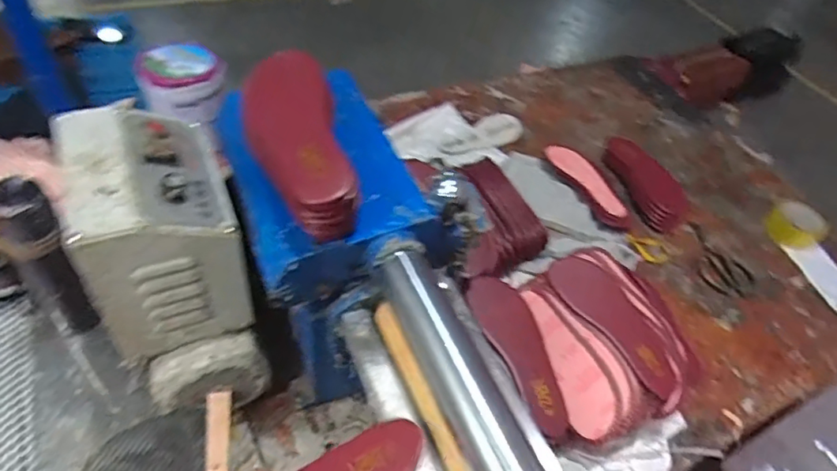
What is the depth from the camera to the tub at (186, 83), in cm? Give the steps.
Opposite edges: (136, 78), (225, 78)
Real span across the line of sight ≈ 15.5 cm
Span in pixels = 225 - 136 = 89 px
Focal length ≈ 560 px
Depth = focal length * real span / span in pixels = 560 * 15.5 / 89 = 97.5 cm
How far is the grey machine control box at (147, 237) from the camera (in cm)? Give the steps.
Opposite edges: (123, 99), (189, 404)
Real span across the line of sight ≈ 35.9 cm
Span in pixels = sqrt((189 - 123)^2 + (404 - 99)^2) = 312 px
Depth = focal length * real span / span in pixels = 560 * 35.9 / 312 = 64.4 cm
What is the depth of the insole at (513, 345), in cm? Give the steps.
Opposite edges: (474, 278), (567, 434)
Real span across the line of sight ≈ 24.5 cm
Span in pixels = sqrt((567 - 474)^2 + (434 - 278)^2) = 182 px
Depth = focal length * real span / span in pixels = 560 * 24.5 / 182 = 75.4 cm
